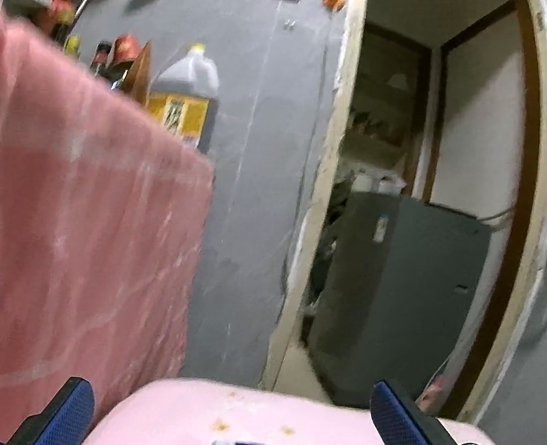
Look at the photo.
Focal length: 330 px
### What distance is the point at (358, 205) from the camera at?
144.1 centimeters

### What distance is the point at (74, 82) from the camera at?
10.4 centimeters

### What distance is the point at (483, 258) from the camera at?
117.5 centimeters

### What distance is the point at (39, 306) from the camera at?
10.8 centimeters

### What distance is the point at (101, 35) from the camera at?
62.6 centimeters

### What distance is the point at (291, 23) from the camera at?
66.6 centimeters

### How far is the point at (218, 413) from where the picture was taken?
26.0 centimeters

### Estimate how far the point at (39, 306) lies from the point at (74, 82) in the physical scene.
9.3 centimeters

